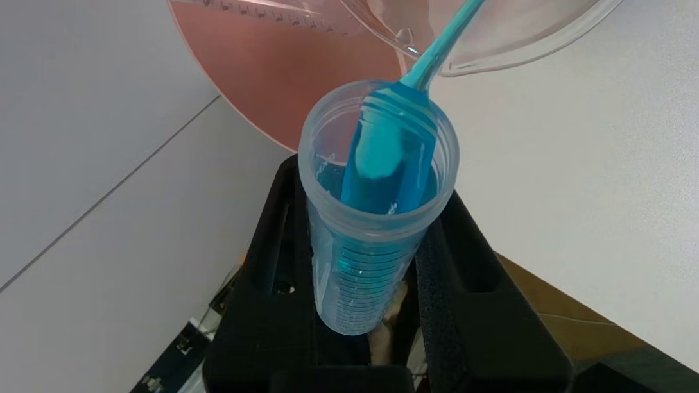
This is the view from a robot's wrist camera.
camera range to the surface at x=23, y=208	0.281 m
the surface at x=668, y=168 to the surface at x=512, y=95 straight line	0.087 m
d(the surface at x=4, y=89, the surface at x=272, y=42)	0.161 m
